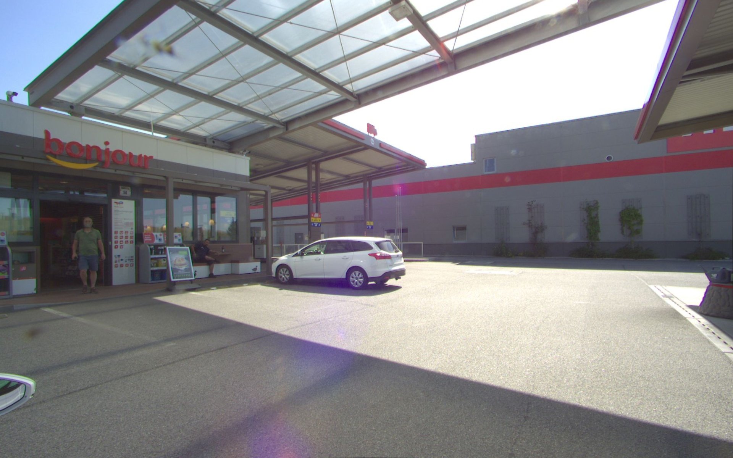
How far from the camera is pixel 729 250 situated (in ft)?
70.8

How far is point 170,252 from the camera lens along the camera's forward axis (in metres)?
10.1

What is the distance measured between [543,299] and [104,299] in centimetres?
1050

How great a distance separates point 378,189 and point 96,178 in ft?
82.7

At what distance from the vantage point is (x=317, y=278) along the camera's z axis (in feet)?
37.4

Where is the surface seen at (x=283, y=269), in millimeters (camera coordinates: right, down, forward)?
(-2690, 1026, 12028)

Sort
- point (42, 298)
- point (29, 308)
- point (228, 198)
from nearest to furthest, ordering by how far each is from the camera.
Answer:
point (29, 308) → point (42, 298) → point (228, 198)

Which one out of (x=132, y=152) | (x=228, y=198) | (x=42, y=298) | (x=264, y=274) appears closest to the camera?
(x=42, y=298)

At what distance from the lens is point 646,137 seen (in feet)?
38.4

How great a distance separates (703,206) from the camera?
874 inches

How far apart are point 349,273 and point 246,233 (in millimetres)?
5698

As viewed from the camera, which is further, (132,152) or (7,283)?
(132,152)

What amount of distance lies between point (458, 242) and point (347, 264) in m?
20.7

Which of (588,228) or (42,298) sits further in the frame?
(588,228)

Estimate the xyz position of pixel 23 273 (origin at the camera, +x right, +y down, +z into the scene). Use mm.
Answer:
(-7811, 826, 8516)

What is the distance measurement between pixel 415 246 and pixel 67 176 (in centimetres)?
2523

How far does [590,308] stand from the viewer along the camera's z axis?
8.08 metres

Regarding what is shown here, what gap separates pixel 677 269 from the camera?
17422mm

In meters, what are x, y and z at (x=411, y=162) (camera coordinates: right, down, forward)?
(2.81, -4.49, 23.75)

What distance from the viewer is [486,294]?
1006 cm

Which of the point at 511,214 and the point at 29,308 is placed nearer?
the point at 29,308

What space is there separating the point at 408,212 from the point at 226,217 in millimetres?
18634

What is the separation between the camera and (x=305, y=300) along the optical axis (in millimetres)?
8903
